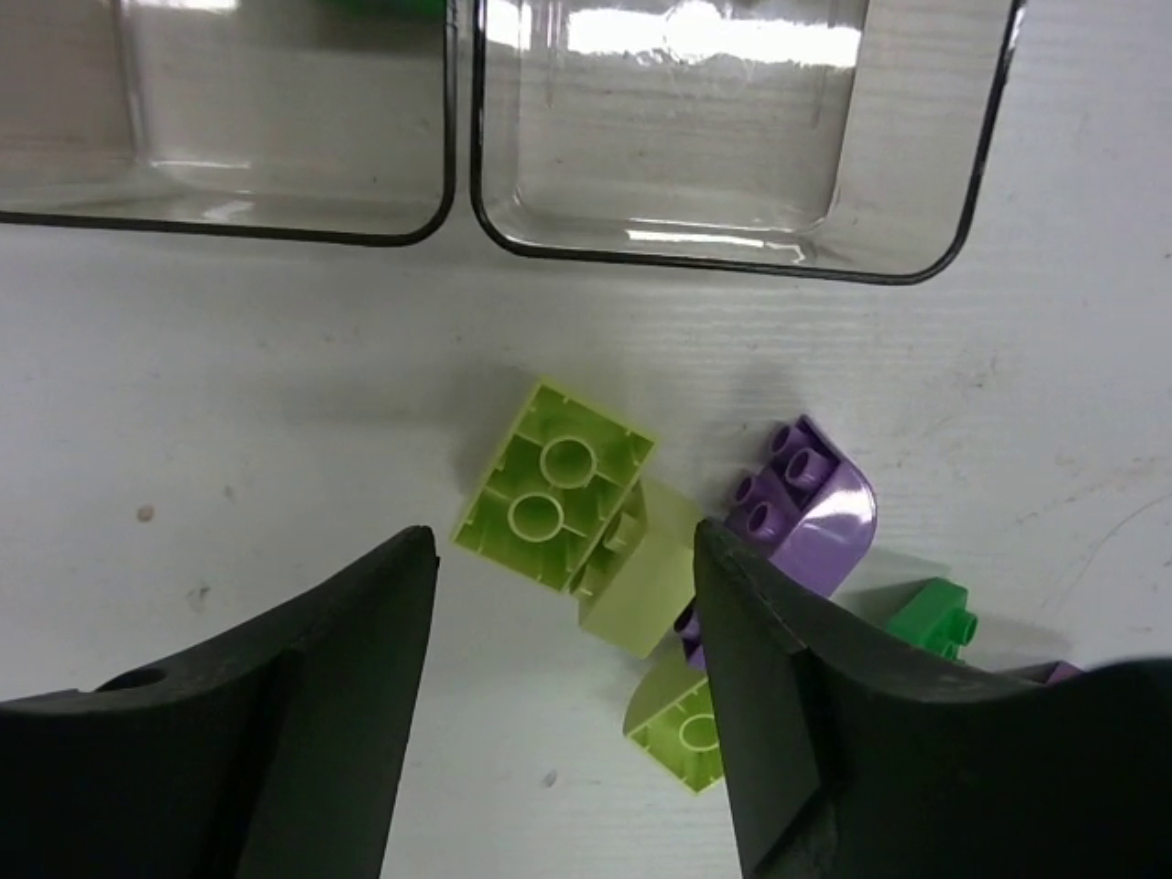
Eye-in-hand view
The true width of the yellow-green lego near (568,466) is 3.0 cm.
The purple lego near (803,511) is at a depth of 16.3 cm.
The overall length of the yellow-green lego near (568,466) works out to 4.4 cm.
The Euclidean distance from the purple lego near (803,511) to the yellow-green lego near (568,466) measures 5.4 cm.
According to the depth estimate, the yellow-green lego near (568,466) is 16.9 cm from the camera.
